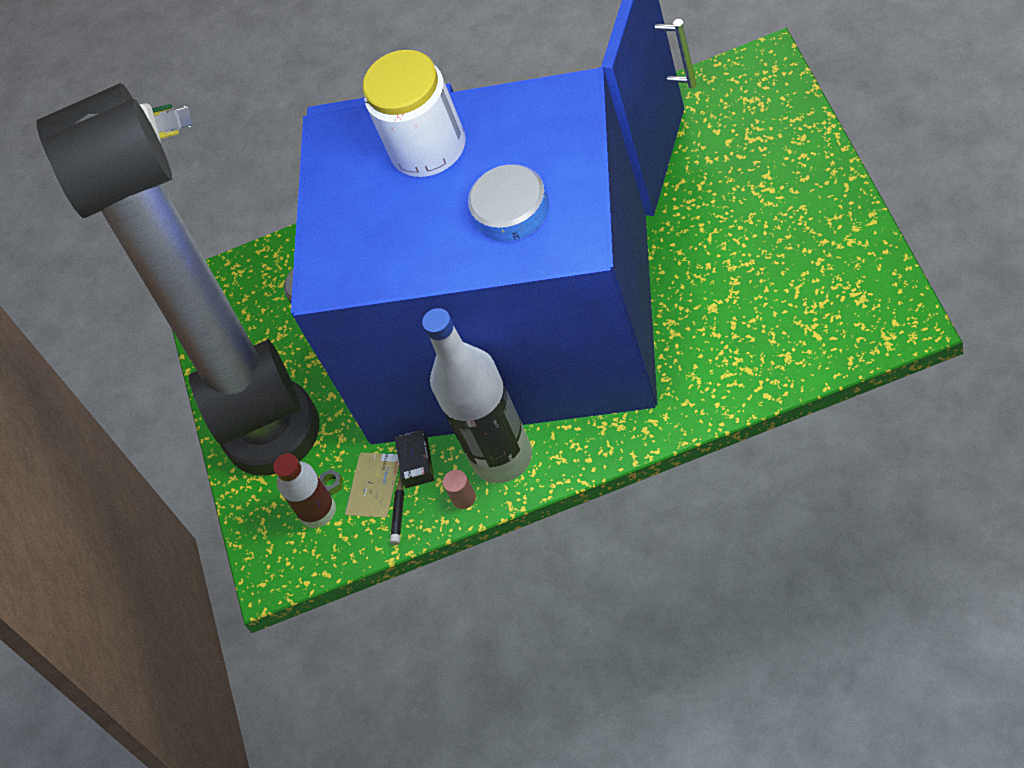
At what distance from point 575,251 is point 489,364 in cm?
16.7

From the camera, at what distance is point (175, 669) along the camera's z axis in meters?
2.610

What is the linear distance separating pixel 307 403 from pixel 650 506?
77.7 centimetres

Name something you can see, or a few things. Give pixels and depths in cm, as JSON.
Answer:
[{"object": "jar", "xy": [413, 113], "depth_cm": 199.5}, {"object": "can", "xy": [508, 202], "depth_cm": 199.5}]

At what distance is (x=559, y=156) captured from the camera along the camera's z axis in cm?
205.7

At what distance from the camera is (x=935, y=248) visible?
3002 mm

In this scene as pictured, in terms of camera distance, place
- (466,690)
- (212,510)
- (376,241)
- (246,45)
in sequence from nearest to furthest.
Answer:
(376,241)
(466,690)
(212,510)
(246,45)

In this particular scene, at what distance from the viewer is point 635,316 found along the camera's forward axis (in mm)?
2103

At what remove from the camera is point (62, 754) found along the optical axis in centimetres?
289.0

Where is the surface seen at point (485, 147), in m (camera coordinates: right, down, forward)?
(-0.030, -0.268, 2.089)

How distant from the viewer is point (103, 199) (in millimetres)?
1970

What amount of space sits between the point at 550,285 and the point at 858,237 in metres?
0.480

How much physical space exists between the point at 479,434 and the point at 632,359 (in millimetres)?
195

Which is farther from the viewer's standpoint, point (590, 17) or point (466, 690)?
point (590, 17)

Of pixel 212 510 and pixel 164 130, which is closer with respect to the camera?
pixel 164 130

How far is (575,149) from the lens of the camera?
2057mm

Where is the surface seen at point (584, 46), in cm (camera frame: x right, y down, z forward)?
(13.4, -62.3, 340.4)

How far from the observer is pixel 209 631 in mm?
2890
